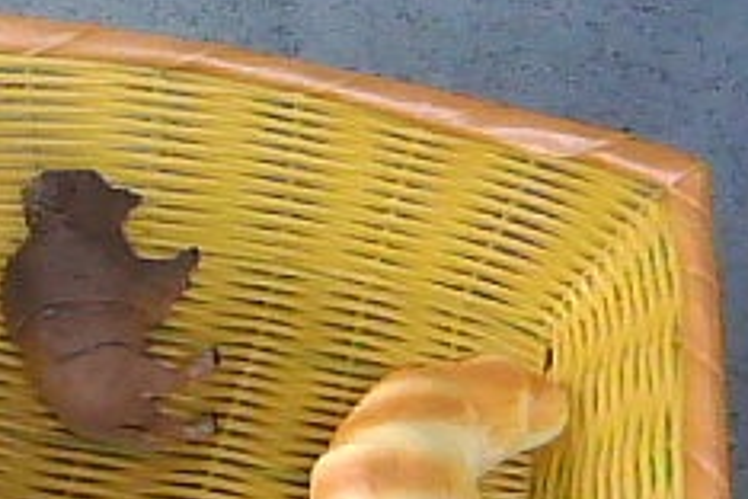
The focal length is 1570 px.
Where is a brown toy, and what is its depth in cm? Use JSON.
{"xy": [81, 299], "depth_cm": 47.2}
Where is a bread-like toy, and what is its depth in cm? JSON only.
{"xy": [401, 471], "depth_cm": 43.7}
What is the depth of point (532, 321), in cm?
52.3
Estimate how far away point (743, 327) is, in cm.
54.8
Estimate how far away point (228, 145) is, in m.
0.511
